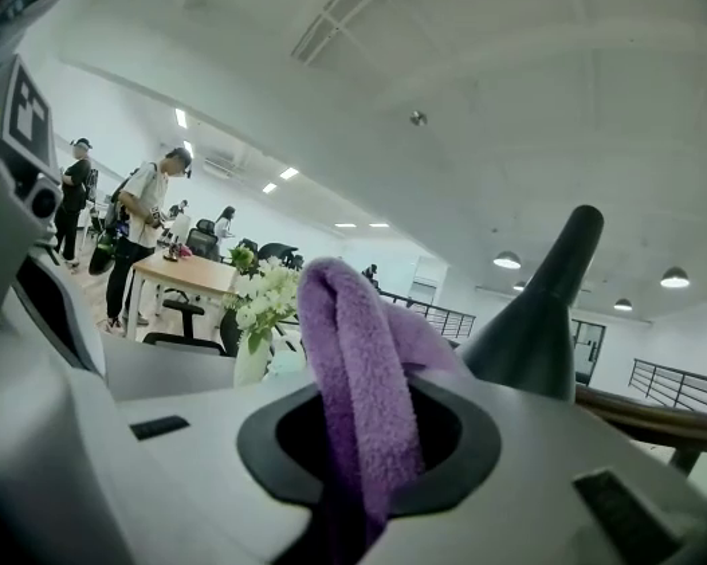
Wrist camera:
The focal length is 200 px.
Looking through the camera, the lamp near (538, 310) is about 0.12 m away.
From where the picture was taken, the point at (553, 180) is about 1.95 m away.
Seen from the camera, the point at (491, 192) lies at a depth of 2.80 m.
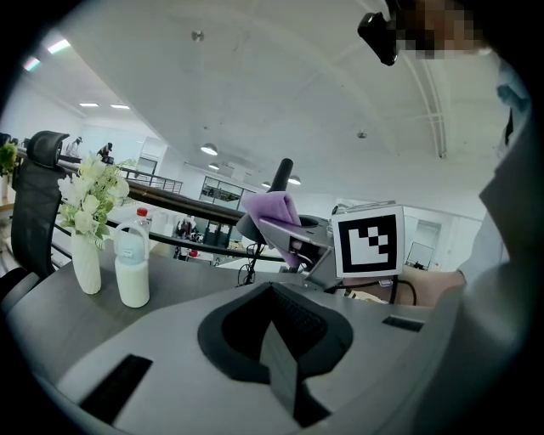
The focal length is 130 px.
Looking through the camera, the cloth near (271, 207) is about 0.19 m away.
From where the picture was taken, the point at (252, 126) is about 3.28 m away.
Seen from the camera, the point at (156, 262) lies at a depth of 0.39 m.
